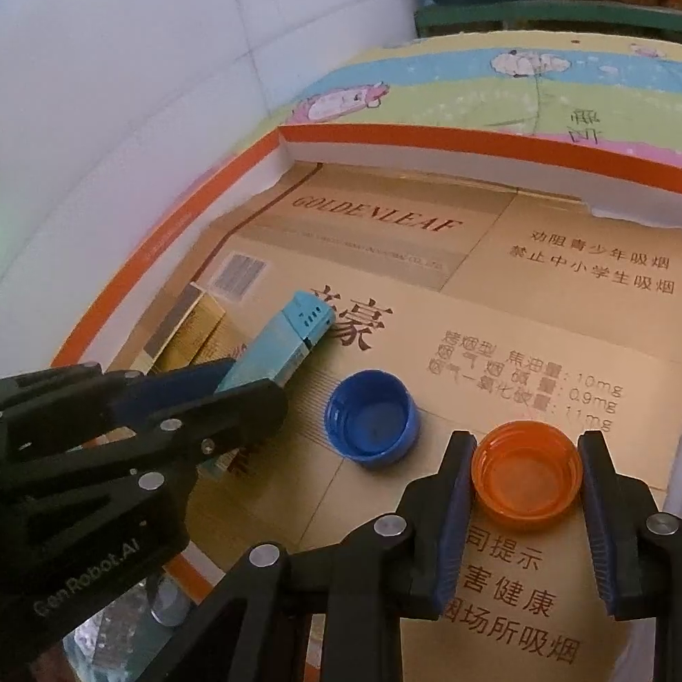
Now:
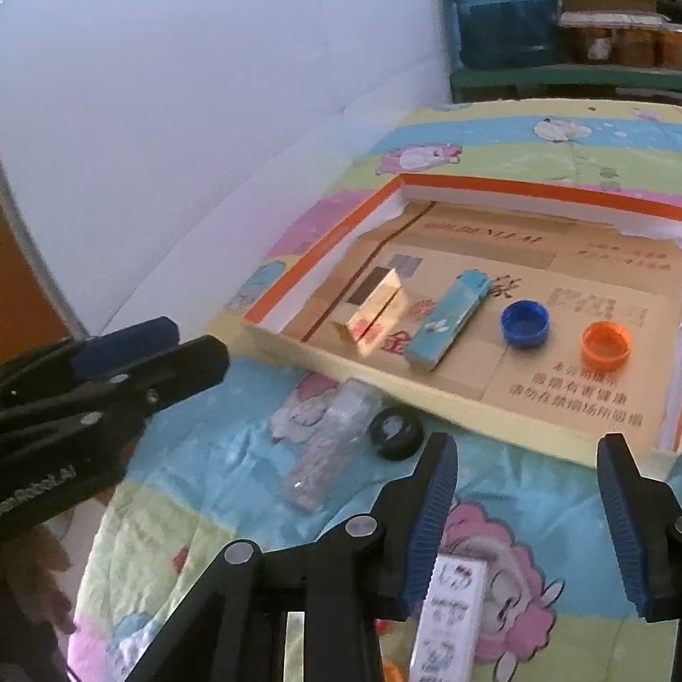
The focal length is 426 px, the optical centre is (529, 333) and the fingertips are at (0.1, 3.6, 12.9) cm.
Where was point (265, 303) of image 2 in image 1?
[81, 336]
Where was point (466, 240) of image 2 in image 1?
[339, 227]
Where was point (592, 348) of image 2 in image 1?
[498, 481]
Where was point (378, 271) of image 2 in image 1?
[193, 289]
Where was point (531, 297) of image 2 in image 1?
[391, 360]
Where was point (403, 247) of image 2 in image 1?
[246, 242]
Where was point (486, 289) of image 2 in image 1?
[321, 331]
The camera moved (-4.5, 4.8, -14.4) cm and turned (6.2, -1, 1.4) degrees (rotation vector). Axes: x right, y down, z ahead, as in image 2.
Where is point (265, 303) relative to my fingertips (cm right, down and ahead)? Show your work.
Match in image 1: (81, 336)
Lens distortion: too large to triangulate
Estimated depth ≈ 27.8 cm
Right of the camera ≈ -19.9 cm
Down from the camera ≈ -2.3 cm
From the fingertips = (right, down, depth) − fingertips = (-19.9, -2.3, 27.8) − (0.1, 3.6, 12.9) = (-20.0, -5.9, 14.9) cm
Would the fingertips close on that exact spot? no
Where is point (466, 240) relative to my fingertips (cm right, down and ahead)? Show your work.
Match in image 1: (339, 227)
Lens distortion: too large to triangulate
Estimated depth ≈ 35.2 cm
Right of the camera ≈ -5.3 cm
Down from the camera ≈ -7.9 cm
From the fingertips = (right, down, depth) − fingertips = (-5.3, -7.9, 35.2) − (0.1, 3.6, 12.9) = (-5.4, -11.5, 22.3) cm
Would the fingertips close on that exact spot? no
